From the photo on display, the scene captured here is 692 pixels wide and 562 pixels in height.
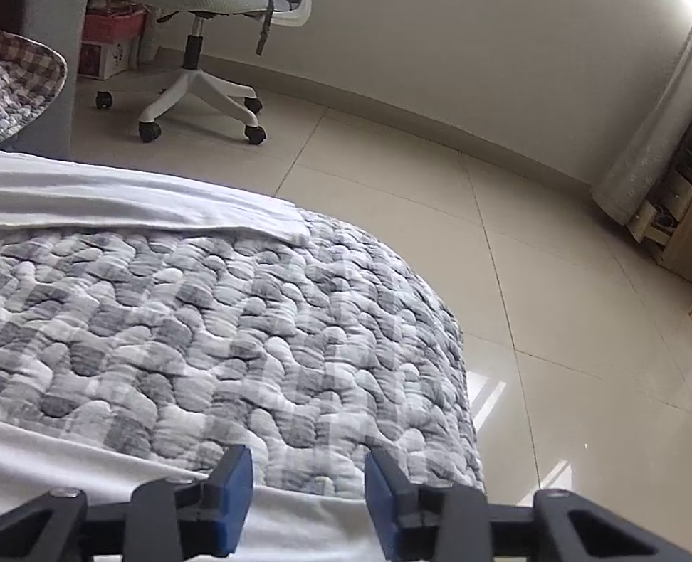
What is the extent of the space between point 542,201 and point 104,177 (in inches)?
73.80

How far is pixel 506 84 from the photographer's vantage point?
6.427 feet

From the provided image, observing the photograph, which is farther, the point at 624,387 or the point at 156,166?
the point at 156,166

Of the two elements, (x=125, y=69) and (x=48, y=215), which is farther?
(x=125, y=69)

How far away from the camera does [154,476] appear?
6.46 inches

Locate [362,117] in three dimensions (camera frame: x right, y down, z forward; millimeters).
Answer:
(74, -668, 2087)

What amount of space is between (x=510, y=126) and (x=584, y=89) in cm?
36.3

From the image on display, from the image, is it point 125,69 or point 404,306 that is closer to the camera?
point 404,306

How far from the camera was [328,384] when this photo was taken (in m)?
0.236

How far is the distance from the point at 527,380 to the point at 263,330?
2.772 feet

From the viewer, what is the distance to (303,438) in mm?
204

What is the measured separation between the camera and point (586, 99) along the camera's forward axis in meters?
1.928

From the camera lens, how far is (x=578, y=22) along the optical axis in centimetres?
178.5

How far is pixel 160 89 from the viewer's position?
5.626 feet

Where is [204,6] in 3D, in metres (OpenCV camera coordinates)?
(-0.344, -0.711, 1.193)

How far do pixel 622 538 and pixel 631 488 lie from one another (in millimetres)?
937

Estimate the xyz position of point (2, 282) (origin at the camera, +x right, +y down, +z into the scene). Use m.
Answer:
(-0.165, -0.003, 0.217)

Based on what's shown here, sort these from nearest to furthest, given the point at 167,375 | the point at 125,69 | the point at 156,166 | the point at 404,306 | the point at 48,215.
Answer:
the point at 167,375 → the point at 48,215 → the point at 404,306 → the point at 156,166 → the point at 125,69

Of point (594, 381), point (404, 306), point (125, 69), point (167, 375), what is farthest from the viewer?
point (125, 69)

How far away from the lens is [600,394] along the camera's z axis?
3.345 feet

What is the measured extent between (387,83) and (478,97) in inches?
14.39

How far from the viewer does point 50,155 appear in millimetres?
809

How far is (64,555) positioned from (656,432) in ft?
3.910
